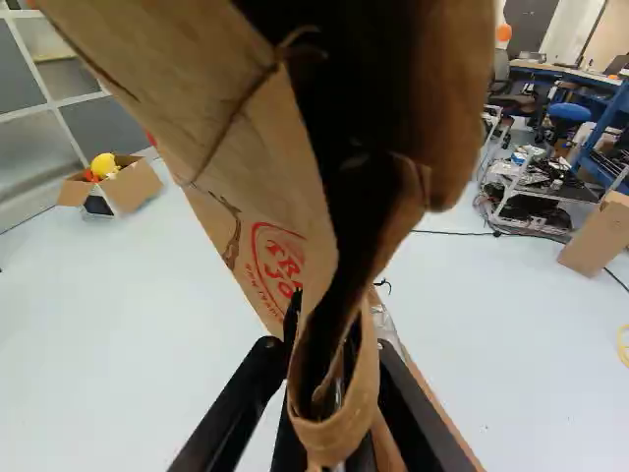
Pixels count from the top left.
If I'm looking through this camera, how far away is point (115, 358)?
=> Roughly 0.958 m from the viewpoint.
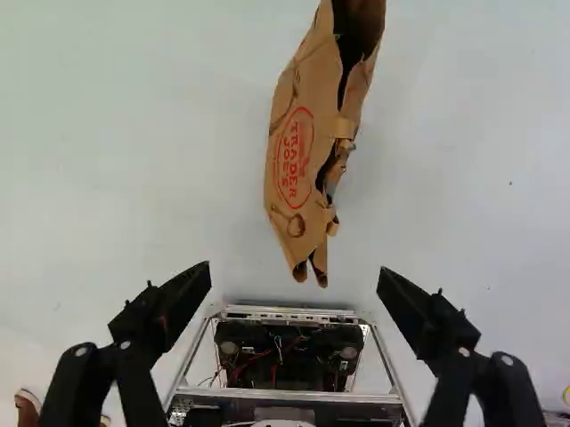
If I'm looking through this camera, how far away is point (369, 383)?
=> Roughly 0.899 m from the viewpoint.
